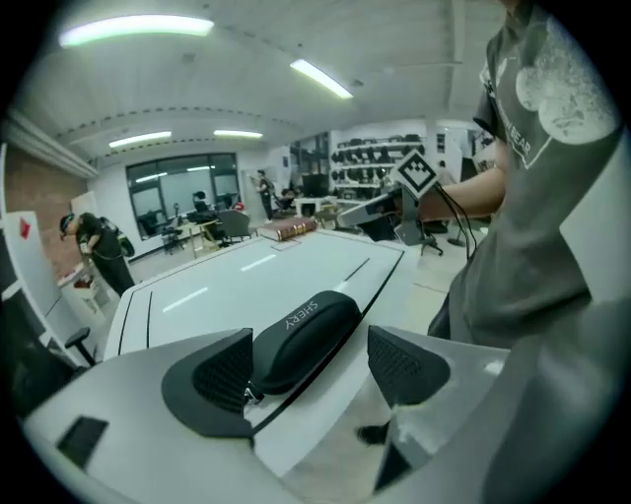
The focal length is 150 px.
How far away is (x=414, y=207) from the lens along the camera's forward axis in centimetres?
21.5

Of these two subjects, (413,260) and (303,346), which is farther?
(413,260)

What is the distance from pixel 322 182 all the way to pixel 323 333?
122.38 inches

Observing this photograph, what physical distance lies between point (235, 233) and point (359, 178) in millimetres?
2594

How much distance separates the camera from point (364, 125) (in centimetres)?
283.2

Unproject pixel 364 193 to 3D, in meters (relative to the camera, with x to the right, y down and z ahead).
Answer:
(1.054, -1.248, 2.905)

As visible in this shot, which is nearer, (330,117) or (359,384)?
(359,384)

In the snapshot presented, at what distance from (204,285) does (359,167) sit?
10.819ft

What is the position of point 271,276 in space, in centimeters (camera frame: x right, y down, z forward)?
(-10.3, 5.7, 35.5)

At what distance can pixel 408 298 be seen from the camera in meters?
0.250

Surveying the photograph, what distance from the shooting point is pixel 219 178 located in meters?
4.191

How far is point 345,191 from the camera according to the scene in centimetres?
319.3

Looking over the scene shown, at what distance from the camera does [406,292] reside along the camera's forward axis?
0.264 meters

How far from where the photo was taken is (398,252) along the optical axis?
42.4 centimetres

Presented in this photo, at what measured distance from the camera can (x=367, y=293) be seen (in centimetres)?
27.6

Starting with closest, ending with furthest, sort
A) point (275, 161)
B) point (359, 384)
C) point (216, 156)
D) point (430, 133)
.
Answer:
1. point (359, 384)
2. point (430, 133)
3. point (216, 156)
4. point (275, 161)

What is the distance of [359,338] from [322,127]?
4.808 metres

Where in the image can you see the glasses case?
[305, 334]
